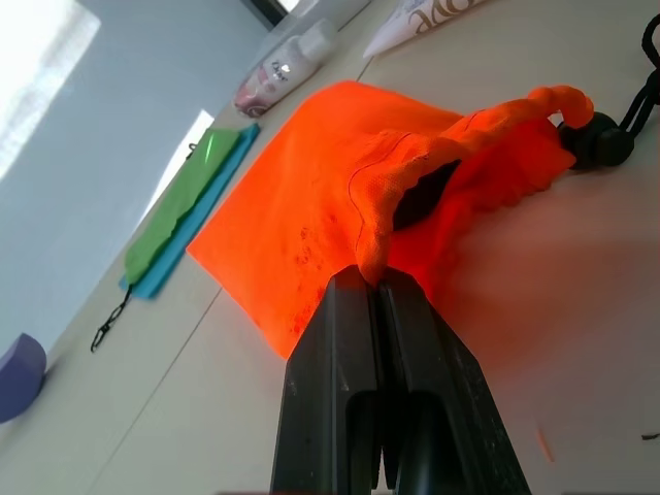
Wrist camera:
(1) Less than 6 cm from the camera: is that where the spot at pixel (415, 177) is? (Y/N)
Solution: N.
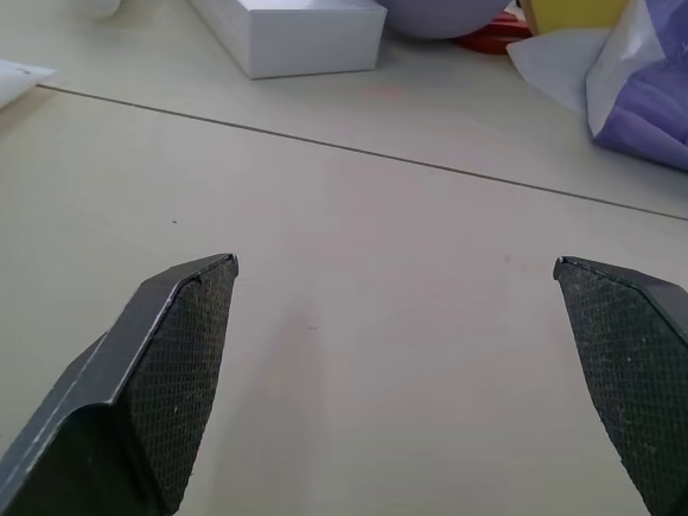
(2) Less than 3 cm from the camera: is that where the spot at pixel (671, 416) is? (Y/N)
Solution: N.
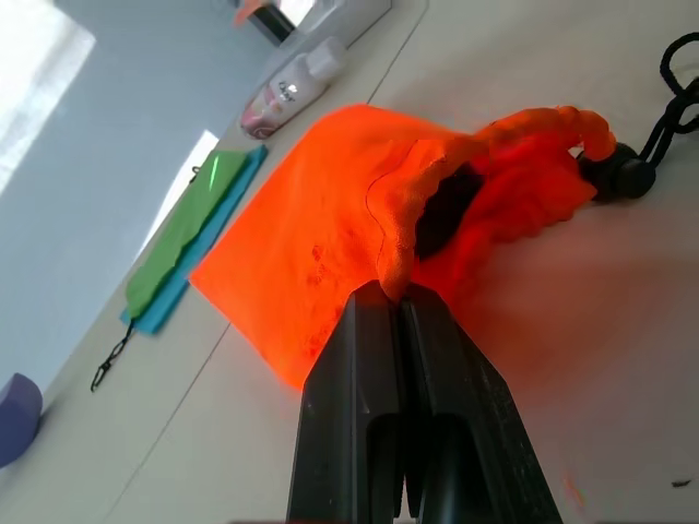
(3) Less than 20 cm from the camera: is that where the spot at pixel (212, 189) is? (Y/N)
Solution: N.
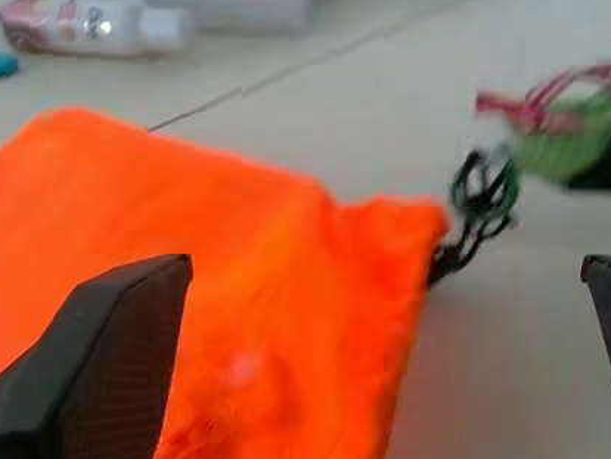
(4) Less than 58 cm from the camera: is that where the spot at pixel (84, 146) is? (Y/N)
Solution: Y.
